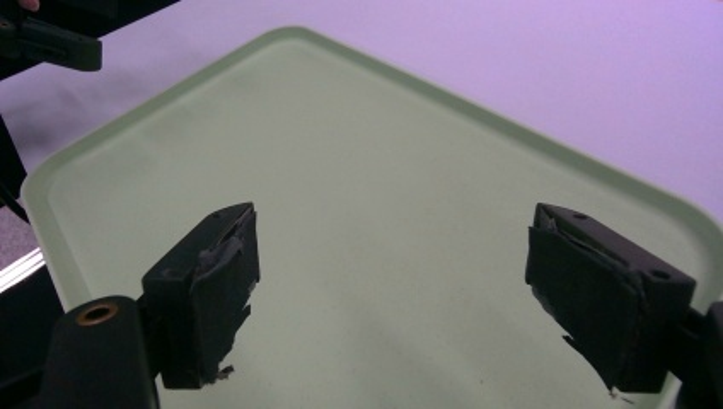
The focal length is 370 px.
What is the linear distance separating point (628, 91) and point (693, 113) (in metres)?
0.040

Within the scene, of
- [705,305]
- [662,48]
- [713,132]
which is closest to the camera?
[705,305]

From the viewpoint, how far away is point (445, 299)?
0.622 ft

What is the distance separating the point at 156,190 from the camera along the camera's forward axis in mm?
267

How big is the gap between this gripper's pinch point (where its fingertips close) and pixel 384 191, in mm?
125

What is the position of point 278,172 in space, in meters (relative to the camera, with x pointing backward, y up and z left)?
(-0.260, 0.022, 0.057)

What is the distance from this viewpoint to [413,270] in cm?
20.2

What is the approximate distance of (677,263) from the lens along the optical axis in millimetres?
181

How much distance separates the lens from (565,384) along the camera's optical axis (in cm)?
16.0

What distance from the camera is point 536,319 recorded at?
17.7cm

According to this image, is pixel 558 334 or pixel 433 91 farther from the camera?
pixel 433 91

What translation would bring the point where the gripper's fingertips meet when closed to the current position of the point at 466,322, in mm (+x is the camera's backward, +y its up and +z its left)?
(-69, -52, -43)

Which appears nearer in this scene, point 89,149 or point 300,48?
point 89,149

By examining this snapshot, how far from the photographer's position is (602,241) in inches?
3.00

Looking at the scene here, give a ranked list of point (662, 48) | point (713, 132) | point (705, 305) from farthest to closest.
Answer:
point (662, 48)
point (713, 132)
point (705, 305)

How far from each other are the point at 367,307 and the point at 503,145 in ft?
0.455

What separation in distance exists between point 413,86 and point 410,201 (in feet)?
0.352

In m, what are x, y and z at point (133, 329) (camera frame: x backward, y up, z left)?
(-0.059, -0.020, 0.036)

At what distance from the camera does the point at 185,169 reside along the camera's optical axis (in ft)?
0.903

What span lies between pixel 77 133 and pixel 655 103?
1.497 feet

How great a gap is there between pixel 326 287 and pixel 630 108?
234 millimetres

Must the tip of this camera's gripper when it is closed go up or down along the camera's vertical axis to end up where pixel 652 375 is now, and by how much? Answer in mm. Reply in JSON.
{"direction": "down", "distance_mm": 25}

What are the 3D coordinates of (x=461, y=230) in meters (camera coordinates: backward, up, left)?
(-0.211, -0.015, -0.057)

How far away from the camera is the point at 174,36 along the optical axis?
40.9cm

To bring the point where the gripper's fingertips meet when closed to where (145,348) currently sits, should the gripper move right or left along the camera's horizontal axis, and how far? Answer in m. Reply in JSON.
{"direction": "left", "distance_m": 0.043}

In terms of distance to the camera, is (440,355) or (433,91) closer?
(440,355)

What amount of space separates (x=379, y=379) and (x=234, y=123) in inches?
8.80
